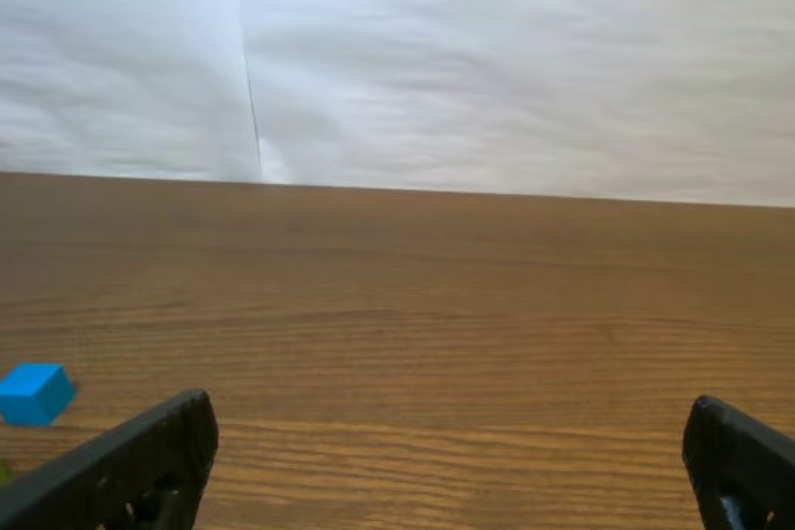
sideways alignment to the blue cube	Left: 0.253m
axial distance tip to the blue cube	0.140m
